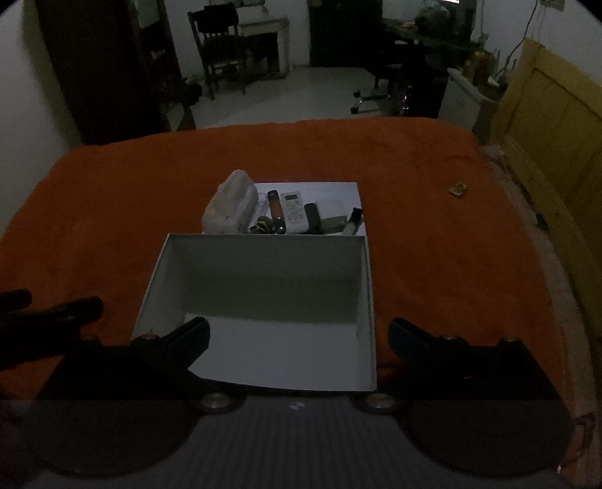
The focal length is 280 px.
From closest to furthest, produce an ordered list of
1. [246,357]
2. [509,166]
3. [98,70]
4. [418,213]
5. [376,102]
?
[246,357]
[418,213]
[509,166]
[98,70]
[376,102]

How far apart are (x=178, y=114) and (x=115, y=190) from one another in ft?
4.418

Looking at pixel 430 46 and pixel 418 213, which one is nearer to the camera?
pixel 418 213

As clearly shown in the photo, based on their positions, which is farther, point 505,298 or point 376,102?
point 376,102

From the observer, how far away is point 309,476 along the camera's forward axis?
3.6 cm

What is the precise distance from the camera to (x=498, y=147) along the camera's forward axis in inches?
33.32

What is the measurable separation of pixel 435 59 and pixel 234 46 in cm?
195.5

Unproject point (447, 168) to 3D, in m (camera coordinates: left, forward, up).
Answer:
(-0.460, 0.779, 0.278)

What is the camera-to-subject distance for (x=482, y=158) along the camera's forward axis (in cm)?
81.7

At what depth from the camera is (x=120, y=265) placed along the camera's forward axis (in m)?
0.629

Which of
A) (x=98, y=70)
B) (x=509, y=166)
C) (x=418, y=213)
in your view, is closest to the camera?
(x=418, y=213)

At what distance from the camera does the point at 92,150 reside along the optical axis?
1039mm

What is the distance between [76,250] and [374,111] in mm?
2127

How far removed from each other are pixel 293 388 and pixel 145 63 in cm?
164.7

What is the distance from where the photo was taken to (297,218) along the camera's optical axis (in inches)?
24.08

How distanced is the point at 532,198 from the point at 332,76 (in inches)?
99.23

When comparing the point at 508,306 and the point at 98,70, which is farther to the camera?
the point at 98,70

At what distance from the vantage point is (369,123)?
3.087ft

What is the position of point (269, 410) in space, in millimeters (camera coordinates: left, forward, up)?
(7, 53, -33)

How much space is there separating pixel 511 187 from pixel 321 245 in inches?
32.83

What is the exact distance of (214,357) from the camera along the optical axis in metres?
0.487

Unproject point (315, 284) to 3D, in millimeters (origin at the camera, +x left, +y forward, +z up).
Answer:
(-26, 567, -58)

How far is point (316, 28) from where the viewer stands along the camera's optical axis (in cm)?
238.5
